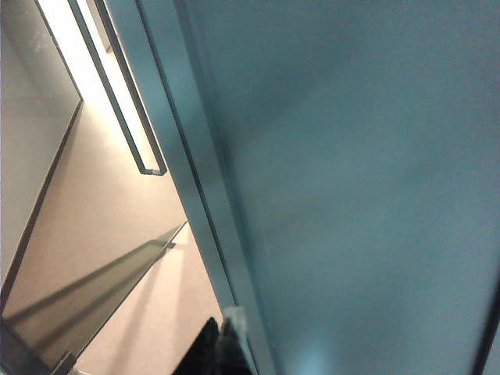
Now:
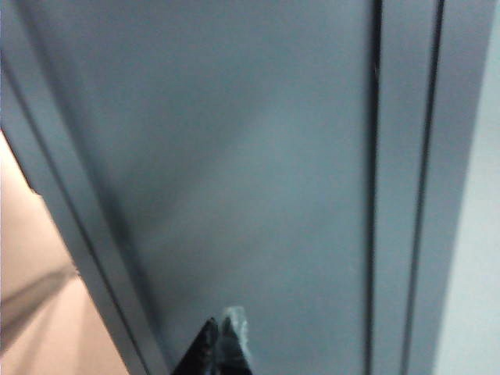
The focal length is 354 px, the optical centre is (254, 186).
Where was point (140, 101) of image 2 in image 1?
[301, 253]
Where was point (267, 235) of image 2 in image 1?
[386, 344]
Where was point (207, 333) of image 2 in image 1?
on the gripper
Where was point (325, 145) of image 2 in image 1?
[450, 303]
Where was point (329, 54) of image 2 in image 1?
[466, 252]
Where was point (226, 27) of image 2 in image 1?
[381, 224]
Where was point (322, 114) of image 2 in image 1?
[452, 284]
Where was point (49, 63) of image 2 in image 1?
[240, 226]
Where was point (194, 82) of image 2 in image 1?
[346, 249]
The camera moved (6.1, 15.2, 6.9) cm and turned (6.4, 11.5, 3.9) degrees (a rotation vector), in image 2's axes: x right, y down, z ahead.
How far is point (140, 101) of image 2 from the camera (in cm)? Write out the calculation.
In image 1: (301, 253)
Lens distortion: small
With the camera's turn undone = (301, 253) rotated by (-6.4, -11.5, -3.9) degrees = (236, 293)
Parallax in y = 293 − 101 = 192 px
Pixels from centre = 293 − 186 = 107 px
Depth = (focal length × move down − pixels from centre × move ahead) / parallax = (354 × 15.2 − 107 × 6.9) / 192 = (5380.8 − 738.3) / 192 = 4642.5 / 192 = 24.2 cm
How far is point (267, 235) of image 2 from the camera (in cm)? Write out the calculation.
In image 1: (386, 344)
Lens distortion: small
With the camera's turn undone = (386, 344) rotated by (-6.4, -11.5, -3.9) degrees = (326, 376)
Parallax in y = 376 − 235 = 141 px
Pixels from centre = 376 − 186 = 190 px
Depth = (focal length × move down − pixels from centre × move ahead) / parallax = (354 × 15.2 − 190 × 6.9) / 141 = (5380.8 − 1311) / 141 = 4069.8 / 141 = 28.9 cm
